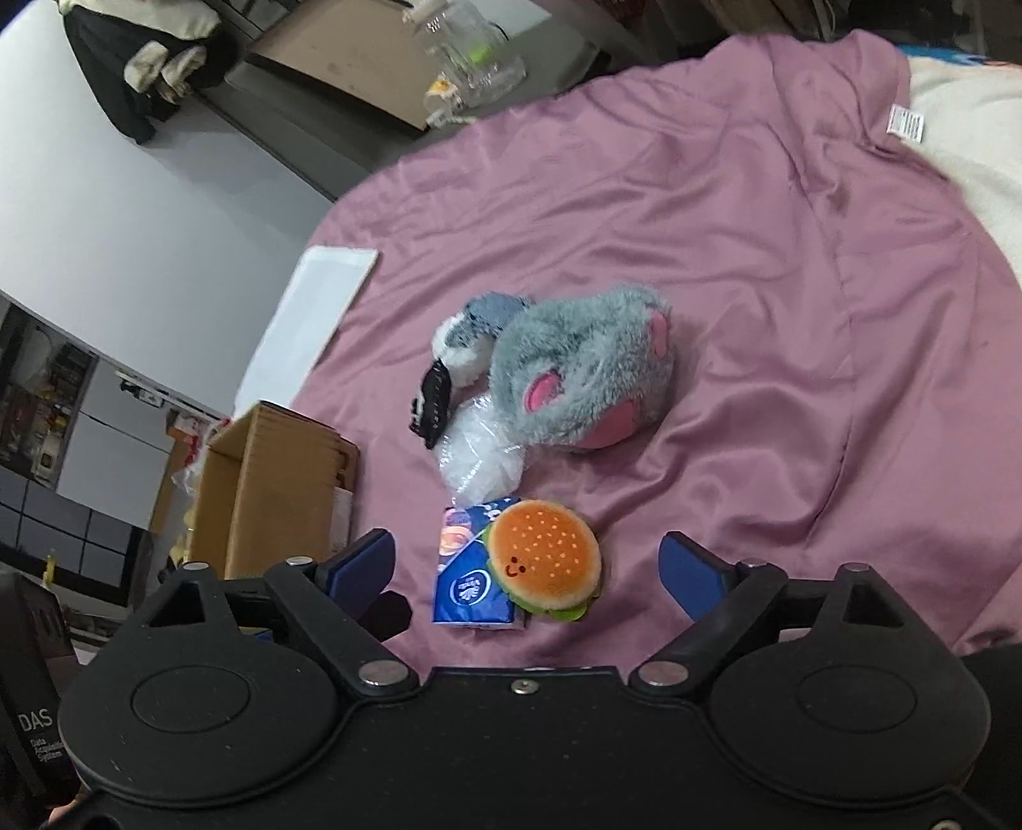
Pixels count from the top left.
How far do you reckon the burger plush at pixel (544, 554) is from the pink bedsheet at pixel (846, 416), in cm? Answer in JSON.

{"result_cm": 14.9}

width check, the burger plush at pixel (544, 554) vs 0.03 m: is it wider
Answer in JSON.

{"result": true}

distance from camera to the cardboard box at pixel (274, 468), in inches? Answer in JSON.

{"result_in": 12.3}

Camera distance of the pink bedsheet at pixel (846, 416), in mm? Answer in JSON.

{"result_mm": 168}

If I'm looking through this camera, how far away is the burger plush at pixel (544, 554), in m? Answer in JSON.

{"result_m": 0.214}

